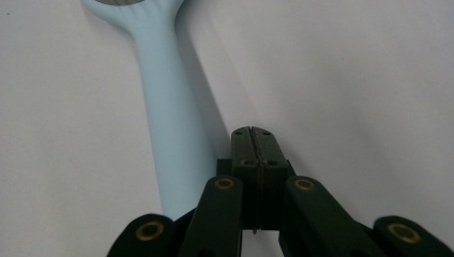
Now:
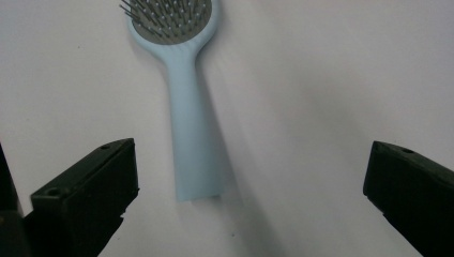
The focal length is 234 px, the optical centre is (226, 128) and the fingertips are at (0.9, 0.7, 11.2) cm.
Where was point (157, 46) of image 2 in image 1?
[112, 8]
